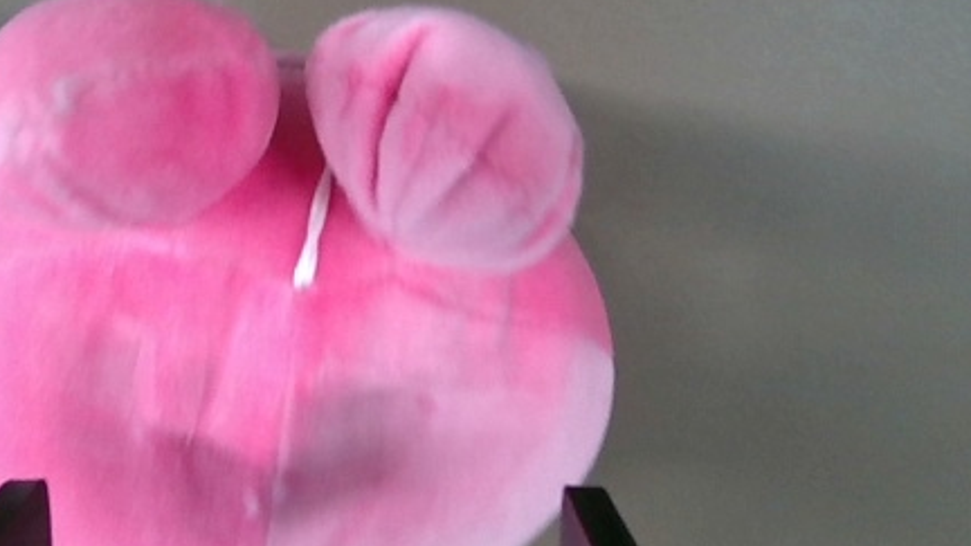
Test item: indicate whether the toy at (255, 297) is located left or right of the gripper. Format: JSON
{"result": "left"}
How far is the toy at (255, 297) beyond where the jaws currently end, along the gripper axis (cm)? Format: JSON
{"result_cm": 0.7}
Gripper-frame vertical error to the toy at (255, 297) (cm)? Format: JSON Count up as positive.
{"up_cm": 3.9}
